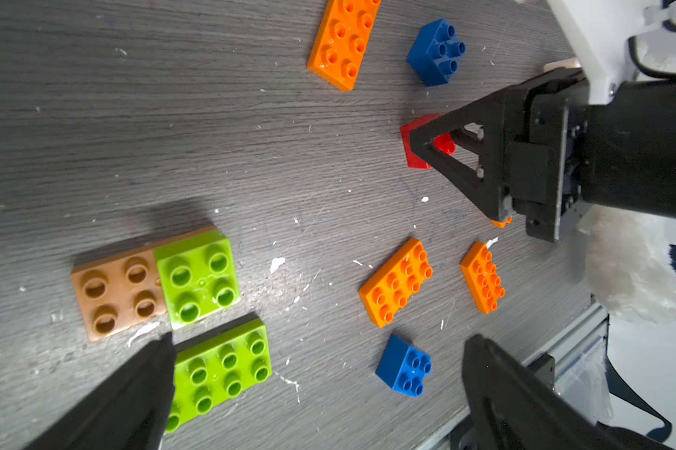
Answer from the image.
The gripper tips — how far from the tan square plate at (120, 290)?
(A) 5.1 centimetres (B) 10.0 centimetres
B
